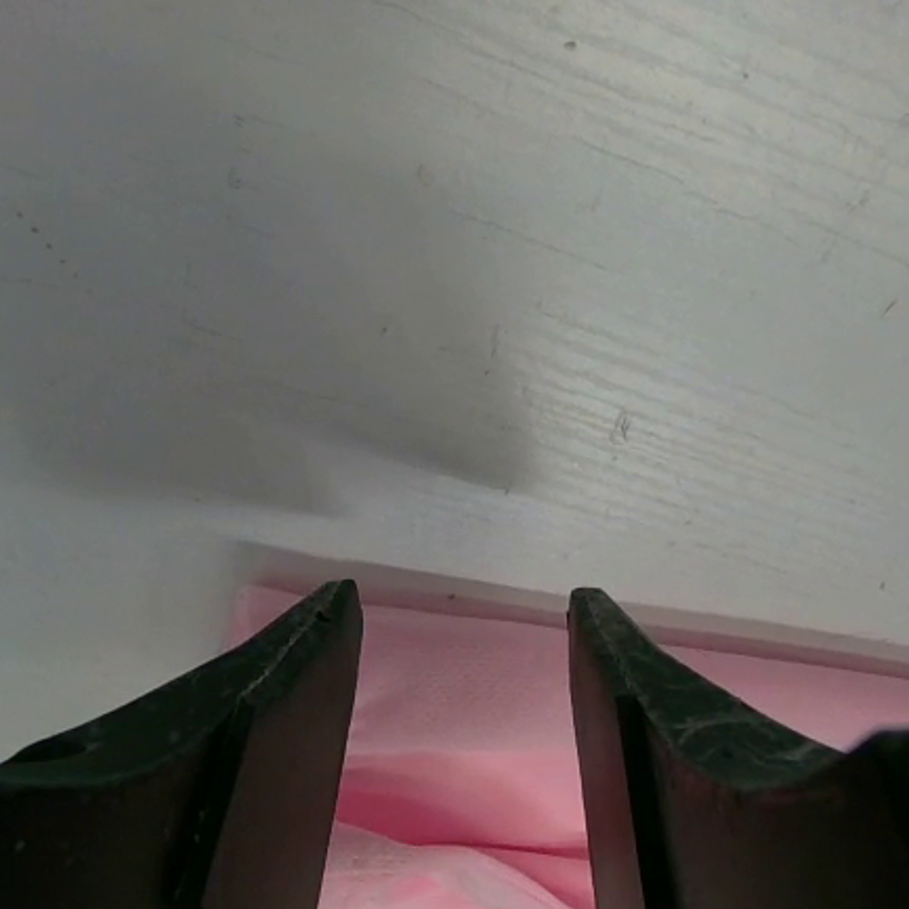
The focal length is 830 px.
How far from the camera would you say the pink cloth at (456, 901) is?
22.6 cm
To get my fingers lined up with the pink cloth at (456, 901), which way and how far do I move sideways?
left 0.4 cm
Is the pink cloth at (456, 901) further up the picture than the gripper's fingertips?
no
